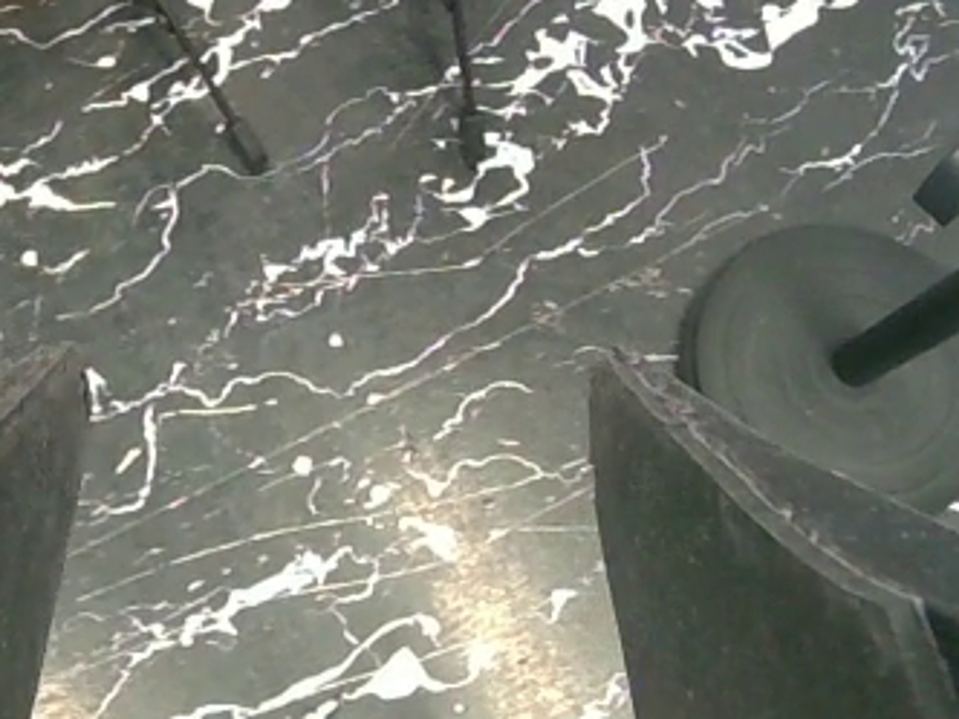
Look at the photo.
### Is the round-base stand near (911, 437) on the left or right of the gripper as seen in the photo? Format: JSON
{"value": "right"}

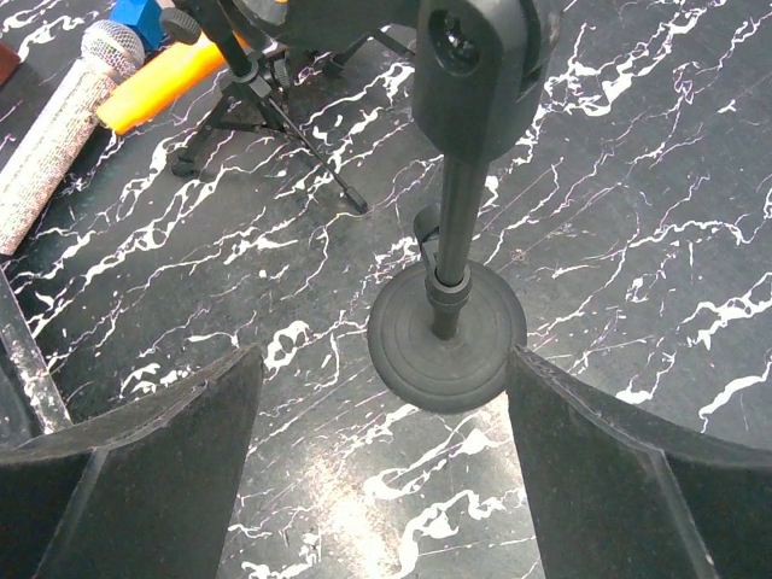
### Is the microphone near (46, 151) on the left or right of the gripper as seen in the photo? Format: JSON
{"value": "left"}

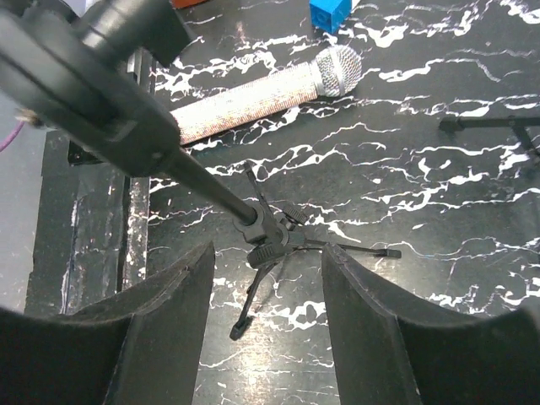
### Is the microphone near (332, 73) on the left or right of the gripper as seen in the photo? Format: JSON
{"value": "right"}

